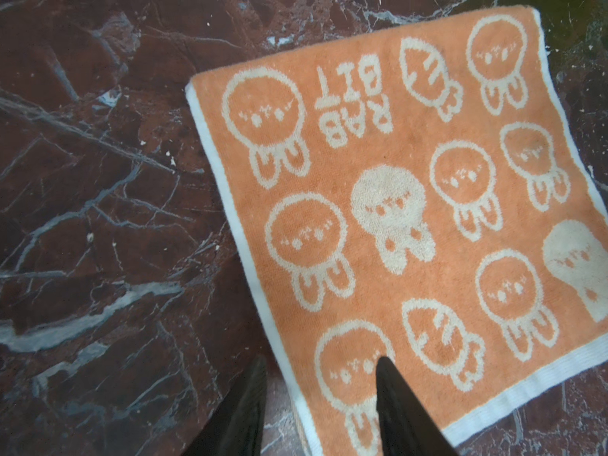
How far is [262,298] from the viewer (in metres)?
0.151

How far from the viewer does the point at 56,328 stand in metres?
0.146

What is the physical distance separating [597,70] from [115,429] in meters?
0.426

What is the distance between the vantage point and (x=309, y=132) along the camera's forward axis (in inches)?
6.63

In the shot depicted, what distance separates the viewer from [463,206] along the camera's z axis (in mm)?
169

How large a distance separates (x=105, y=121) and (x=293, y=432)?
0.205 metres

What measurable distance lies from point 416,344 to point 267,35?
21.8 centimetres

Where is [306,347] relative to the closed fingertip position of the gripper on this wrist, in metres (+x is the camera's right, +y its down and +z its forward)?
(-0.004, 0.014, 0.054)

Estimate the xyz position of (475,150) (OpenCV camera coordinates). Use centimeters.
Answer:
(12.2, -5.2, 17.4)

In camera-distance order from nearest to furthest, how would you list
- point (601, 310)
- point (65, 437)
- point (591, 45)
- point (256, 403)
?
point (256, 403) → point (65, 437) → point (601, 310) → point (591, 45)

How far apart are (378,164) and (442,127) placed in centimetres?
5.5

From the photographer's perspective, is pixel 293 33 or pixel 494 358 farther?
pixel 293 33

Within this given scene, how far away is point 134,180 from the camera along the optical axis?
6.31 inches

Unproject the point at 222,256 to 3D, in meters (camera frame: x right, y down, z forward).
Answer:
(-0.049, 0.016, 0.159)

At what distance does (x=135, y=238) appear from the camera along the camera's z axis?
0.156m

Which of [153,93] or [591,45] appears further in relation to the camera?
[591,45]

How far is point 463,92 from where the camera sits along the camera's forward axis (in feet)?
0.591

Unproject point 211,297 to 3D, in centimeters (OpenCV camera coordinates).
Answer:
(-5.3, 3.8, 15.5)

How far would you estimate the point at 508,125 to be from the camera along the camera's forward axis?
0.179m

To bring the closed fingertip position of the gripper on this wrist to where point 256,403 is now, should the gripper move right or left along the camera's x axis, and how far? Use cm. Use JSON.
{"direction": "left", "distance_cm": 2.1}

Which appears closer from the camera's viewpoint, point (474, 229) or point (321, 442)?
point (321, 442)

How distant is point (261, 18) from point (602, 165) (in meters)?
0.288

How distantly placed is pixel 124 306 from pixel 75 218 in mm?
55

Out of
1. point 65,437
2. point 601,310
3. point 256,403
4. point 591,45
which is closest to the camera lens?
point 256,403

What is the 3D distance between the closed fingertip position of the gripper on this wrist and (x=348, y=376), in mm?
66

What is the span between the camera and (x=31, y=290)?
0.148 m

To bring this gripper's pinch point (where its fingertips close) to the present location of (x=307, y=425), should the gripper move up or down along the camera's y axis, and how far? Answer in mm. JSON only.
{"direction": "down", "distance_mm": 52}
